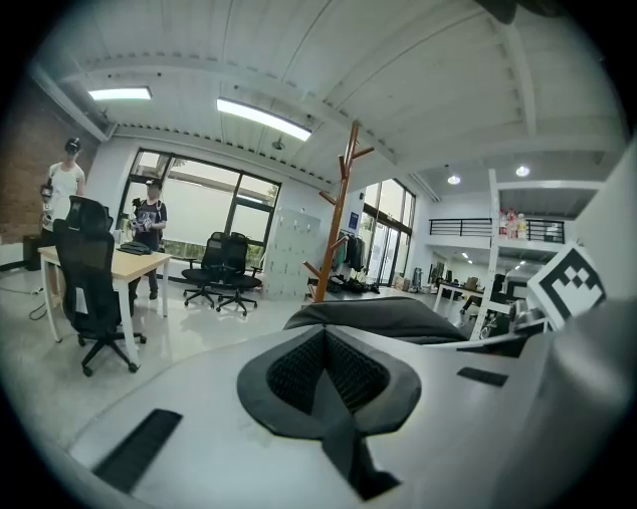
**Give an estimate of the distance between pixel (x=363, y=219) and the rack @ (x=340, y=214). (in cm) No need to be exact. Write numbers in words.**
four hundred thirty-seven centimetres

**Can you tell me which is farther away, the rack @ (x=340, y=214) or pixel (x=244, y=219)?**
pixel (x=244, y=219)

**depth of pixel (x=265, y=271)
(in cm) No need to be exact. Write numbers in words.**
two hundred eighty-one centimetres

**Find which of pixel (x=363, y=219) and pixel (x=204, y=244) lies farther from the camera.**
pixel (x=363, y=219)

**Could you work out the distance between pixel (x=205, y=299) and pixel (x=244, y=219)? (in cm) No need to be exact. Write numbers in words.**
one hundred eighty-five centimetres

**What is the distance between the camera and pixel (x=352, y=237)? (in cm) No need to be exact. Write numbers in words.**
three hundred seventy-one centimetres

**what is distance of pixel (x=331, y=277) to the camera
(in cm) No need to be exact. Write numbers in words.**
three hundred sixty-five centimetres

